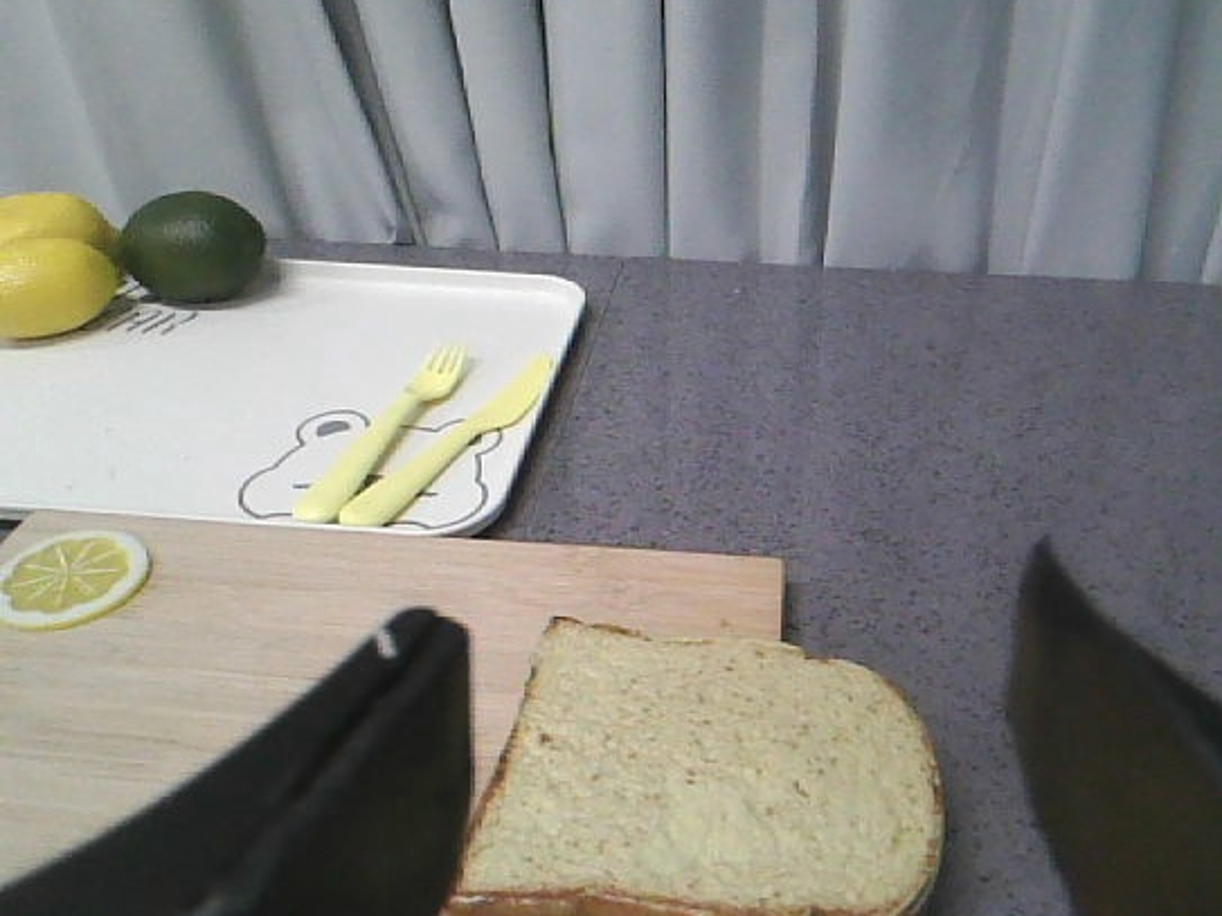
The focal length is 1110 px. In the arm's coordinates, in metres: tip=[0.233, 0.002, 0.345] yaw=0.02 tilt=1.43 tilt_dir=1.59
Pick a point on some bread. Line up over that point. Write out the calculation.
Bread: at (712, 782)
Going straight down, the gripper lands: below the image
Gap right in the image ≈ -0.008 m
Gap up in the image ≈ 0.158 m
Image right, in the arm's axes = (cos(yaw), sin(yaw)) = (cos(0.02), sin(0.02)) = (1.000, 0.020)
Image up, in the arm's axes = (-sin(yaw), cos(yaw)) = (-0.020, 1.000)
Move = gap right × image right + gap up × image up = -0.008 × (1.000, 0.020) + 0.158 × (-0.020, 1.000) = (-0.011, 0.158) m
New position = tip + move = (0.233, 0.002) + (-0.011, 0.158) = (0.222, 0.160) m
Distance to move = √((-0.011)² + 0.158²) = 0.158 m
Lined up before the move (within 0.02 m)? 0.158 ≥ 0.02, so no
